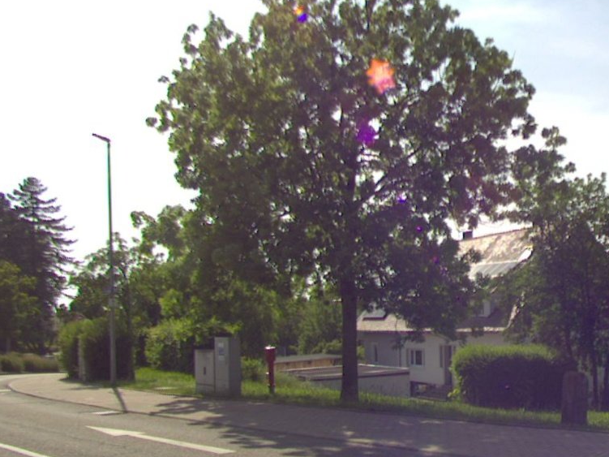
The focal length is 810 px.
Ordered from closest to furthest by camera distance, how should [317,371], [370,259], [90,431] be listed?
[90,431] → [370,259] → [317,371]

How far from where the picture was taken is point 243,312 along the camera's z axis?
71.4ft

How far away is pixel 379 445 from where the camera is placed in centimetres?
1073

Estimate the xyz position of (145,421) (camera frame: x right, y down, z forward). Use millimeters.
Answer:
(-2901, 3507, 15636)

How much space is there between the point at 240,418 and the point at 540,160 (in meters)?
9.70

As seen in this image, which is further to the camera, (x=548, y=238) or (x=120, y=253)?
(x=120, y=253)

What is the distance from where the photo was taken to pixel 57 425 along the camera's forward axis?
1532 centimetres

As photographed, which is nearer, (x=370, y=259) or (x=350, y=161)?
(x=370, y=259)

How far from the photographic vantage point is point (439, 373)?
167 feet

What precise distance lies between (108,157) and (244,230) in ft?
29.4

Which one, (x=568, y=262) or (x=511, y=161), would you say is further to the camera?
(x=568, y=262)

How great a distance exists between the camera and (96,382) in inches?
1178

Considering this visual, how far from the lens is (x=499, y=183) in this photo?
67.4ft

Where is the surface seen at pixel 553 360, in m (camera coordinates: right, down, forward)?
(7.53, 3.88, 23.65)

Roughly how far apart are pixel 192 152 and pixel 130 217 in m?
3.50

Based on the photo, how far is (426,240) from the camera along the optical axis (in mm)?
17199

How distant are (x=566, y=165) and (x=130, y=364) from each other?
17.5 meters

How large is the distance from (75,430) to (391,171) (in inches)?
376

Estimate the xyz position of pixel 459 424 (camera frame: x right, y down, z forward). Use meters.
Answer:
(2.37, 2.94, 12.22)

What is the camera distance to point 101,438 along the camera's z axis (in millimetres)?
12866

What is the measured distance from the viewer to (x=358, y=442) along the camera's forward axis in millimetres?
11012

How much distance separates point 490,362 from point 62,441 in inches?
521

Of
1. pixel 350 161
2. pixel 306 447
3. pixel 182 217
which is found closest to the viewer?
pixel 306 447
